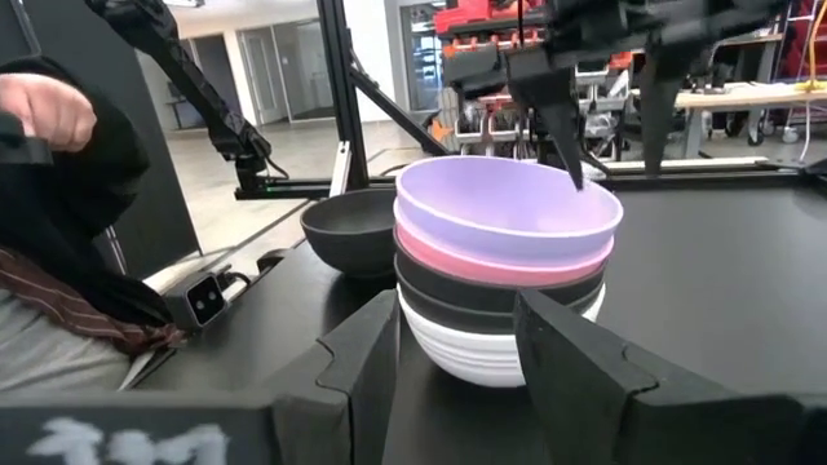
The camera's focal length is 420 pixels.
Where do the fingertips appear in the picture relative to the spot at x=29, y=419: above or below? The fingertips appear above the spot at x=29, y=419 in the picture.
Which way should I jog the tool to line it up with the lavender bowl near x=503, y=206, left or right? Right, that's it.
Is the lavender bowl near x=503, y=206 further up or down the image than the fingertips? The lavender bowl near x=503, y=206 is further up in the image.
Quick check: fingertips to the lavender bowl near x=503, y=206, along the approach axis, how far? Close to 23.4cm.
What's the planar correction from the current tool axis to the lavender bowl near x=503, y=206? Shift 6.1cm to the right and 4.2cm down.
